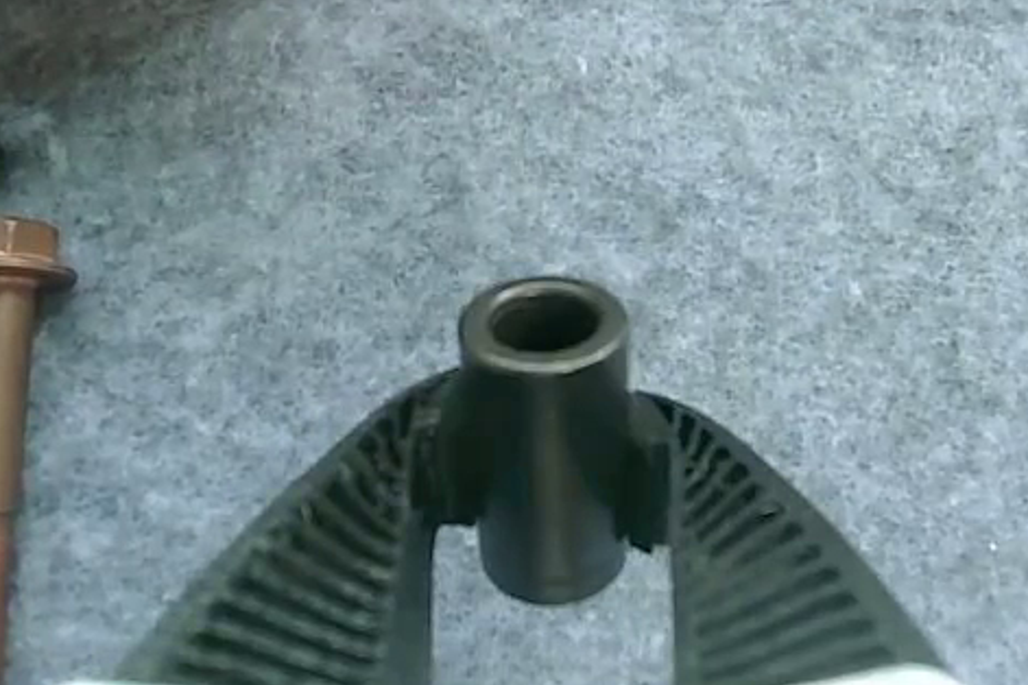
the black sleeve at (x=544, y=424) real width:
2.2 centimeters
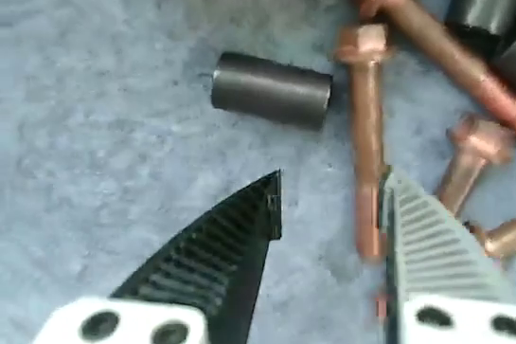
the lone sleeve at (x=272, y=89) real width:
1.6 centimeters
